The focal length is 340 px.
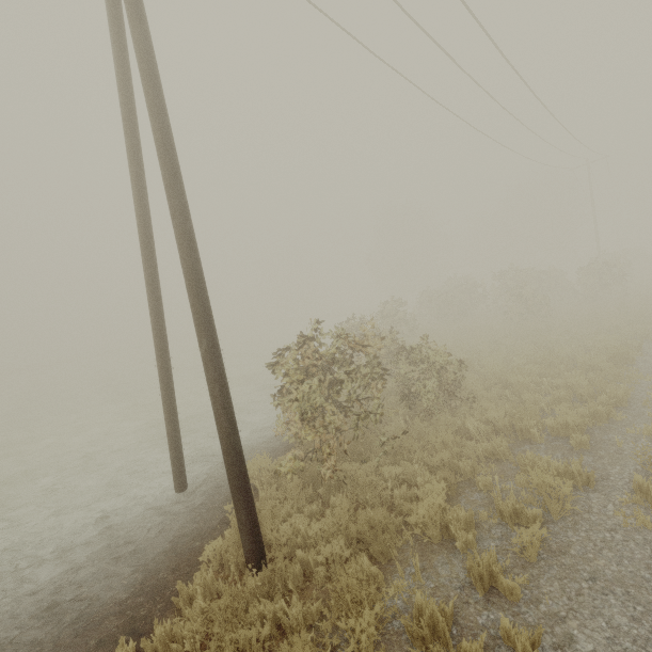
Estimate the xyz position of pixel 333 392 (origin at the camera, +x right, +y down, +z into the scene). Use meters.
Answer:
(0.15, 1.42, 7.24)

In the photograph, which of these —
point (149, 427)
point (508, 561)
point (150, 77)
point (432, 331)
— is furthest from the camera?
point (432, 331)

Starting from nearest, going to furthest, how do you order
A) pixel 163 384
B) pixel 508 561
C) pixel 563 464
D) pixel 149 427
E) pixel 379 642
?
pixel 379 642 < pixel 508 561 < pixel 563 464 < pixel 163 384 < pixel 149 427

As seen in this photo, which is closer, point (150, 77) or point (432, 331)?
point (150, 77)

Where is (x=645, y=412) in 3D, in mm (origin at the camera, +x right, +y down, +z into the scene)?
(6890, 1877, 7417)

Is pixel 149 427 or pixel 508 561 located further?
pixel 149 427

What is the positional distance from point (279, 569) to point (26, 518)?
7.36 meters

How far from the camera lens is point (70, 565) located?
5839 millimetres

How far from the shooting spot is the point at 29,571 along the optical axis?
588cm

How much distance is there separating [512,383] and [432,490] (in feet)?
20.9

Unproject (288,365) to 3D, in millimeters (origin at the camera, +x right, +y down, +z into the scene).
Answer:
(-762, 805, 6877)

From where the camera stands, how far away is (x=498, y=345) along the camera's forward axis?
15.3 metres

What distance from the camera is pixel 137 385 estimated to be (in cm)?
2576

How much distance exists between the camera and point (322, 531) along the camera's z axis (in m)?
5.29

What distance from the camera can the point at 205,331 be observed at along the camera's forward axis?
4548mm

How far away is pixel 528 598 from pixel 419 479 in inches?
89.2

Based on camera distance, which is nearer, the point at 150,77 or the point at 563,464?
the point at 150,77

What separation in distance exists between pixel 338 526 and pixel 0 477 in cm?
1241

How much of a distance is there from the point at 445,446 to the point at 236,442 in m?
4.41

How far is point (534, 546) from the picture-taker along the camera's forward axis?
159 inches
